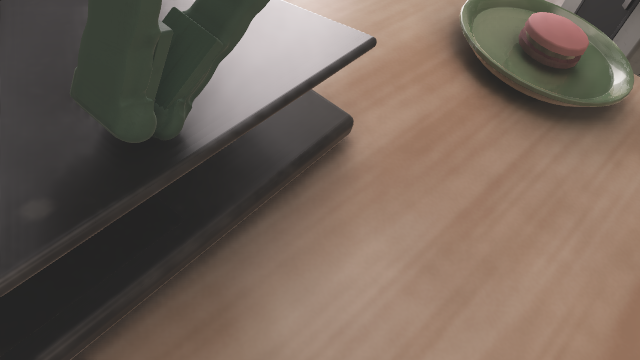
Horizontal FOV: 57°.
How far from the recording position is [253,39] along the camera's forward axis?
266mm

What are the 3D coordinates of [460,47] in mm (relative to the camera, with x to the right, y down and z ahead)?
(100, -94, 414)

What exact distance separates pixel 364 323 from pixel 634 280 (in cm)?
15.3

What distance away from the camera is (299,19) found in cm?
28.5

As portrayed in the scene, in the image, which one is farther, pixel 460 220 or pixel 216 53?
pixel 460 220

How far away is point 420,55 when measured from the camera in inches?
15.55

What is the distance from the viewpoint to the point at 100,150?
0.20m

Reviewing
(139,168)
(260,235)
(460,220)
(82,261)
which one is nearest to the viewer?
(139,168)

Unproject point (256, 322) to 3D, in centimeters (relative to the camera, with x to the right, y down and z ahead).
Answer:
(-2.5, 5.7, 23.5)

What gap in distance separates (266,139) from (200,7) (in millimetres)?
90

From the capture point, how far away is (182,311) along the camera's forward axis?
23.0 centimetres

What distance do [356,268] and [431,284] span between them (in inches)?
1.41

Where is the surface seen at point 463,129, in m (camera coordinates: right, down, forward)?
(0.086, -0.030, 0.351)

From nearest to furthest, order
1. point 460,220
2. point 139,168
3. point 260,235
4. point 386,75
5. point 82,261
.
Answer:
1. point 139,168
2. point 82,261
3. point 260,235
4. point 460,220
5. point 386,75

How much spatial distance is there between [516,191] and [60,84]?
0.773 ft

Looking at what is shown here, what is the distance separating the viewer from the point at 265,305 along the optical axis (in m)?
0.24

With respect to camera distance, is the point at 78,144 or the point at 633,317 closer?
the point at 78,144

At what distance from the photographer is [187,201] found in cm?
24.7

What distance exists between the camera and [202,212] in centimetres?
24.5

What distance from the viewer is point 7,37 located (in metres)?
0.25

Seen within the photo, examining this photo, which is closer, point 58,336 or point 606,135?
point 58,336

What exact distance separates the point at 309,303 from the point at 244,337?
0.03m

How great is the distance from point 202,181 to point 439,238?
0.12m
